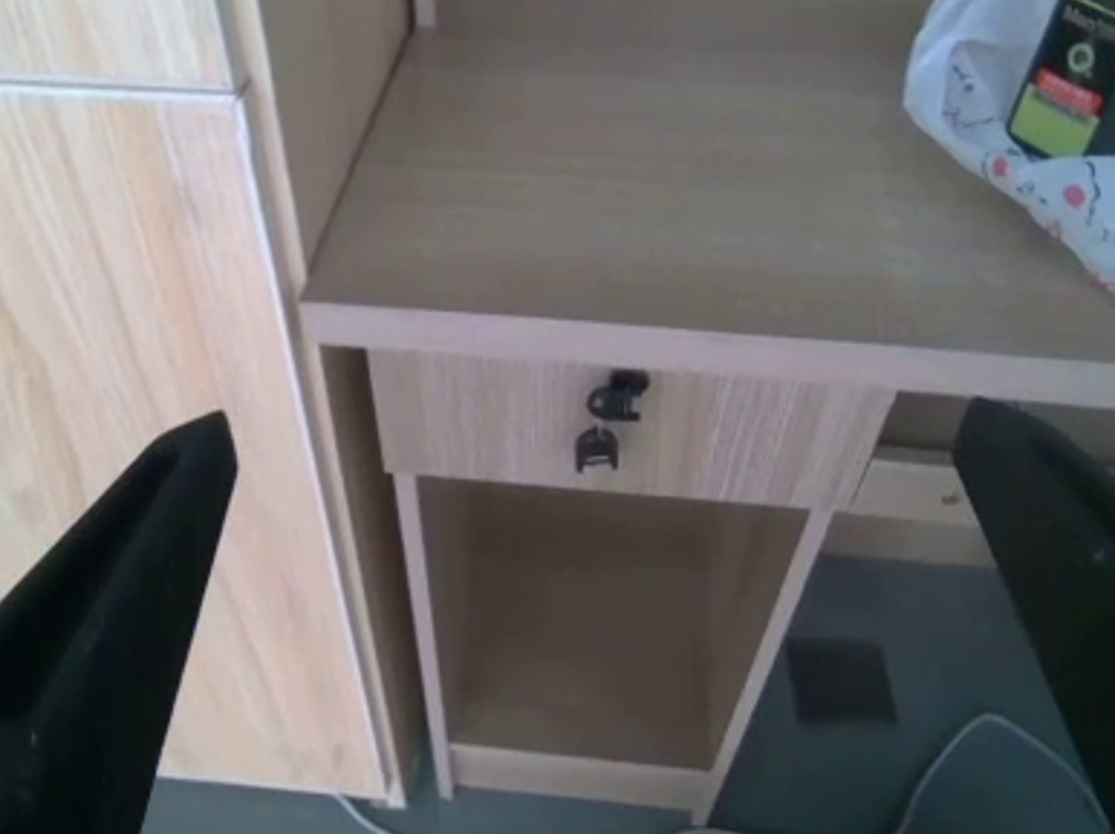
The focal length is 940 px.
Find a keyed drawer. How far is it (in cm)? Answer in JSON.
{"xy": [755, 442], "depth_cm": 55.5}
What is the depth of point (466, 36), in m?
0.685
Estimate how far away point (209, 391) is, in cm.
55.6
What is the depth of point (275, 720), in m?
0.888
